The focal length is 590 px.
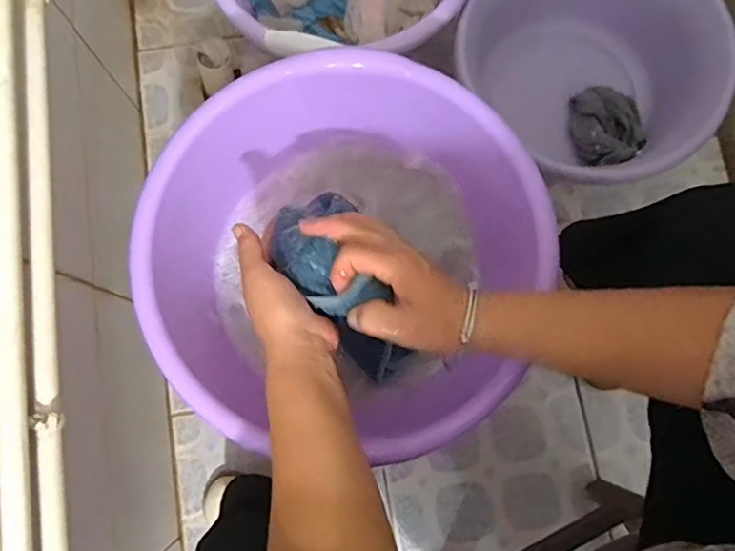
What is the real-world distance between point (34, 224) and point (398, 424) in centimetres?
38.6

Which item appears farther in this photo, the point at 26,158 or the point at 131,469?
the point at 131,469

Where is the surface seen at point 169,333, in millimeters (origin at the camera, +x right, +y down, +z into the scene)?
(-170, 50, 496)

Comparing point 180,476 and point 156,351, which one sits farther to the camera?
point 180,476

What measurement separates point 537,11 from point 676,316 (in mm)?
757

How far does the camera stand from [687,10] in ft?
2.695

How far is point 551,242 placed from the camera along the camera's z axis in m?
0.511

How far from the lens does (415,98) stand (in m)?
0.554

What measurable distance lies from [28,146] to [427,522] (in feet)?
2.226

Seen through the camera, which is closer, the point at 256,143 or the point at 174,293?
the point at 174,293

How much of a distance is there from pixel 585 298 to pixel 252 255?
241 mm

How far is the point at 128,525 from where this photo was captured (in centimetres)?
65.5

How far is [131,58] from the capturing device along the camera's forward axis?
3.036ft

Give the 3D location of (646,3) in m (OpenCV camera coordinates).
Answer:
(0.398, -0.389, 0.857)

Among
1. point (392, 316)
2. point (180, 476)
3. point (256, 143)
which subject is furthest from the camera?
point (180, 476)

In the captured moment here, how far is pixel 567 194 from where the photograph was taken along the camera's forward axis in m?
0.907

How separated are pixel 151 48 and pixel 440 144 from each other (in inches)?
23.66

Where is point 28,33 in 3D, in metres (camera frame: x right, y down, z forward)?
(-0.305, -0.217, 0.514)

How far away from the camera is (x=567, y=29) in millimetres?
955

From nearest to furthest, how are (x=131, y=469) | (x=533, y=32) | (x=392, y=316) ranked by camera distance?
(x=392, y=316) → (x=131, y=469) → (x=533, y=32)

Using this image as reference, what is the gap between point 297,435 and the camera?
0.384m

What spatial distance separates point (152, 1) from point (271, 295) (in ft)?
2.523

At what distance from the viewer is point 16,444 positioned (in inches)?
17.20
